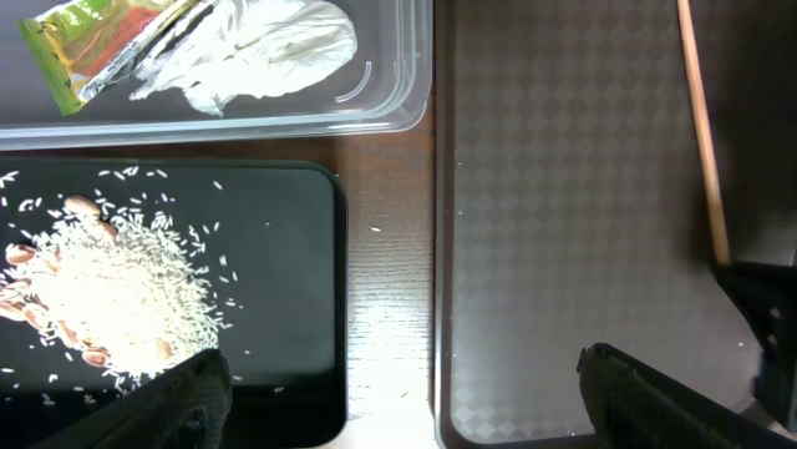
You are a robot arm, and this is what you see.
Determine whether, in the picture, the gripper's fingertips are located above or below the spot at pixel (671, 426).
In the picture, the gripper's fingertips are above the spot at pixel (671, 426).
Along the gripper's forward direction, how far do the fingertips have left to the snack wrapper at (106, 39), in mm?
About 153 mm.
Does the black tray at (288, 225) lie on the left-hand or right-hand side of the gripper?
Left, no doubt.
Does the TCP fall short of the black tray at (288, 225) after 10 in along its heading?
No
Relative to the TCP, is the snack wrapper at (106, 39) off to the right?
No
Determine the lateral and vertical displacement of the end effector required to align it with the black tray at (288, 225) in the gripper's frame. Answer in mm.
Aligning the claw with the black tray at (288, 225) in the gripper frame takes 73 mm to the left and 44 mm down.
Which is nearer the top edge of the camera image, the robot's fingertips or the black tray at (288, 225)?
The black tray at (288, 225) is closer to the top edge than the robot's fingertips.
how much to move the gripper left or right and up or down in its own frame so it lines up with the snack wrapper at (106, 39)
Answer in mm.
Shift 149 mm to the left and 68 mm up.
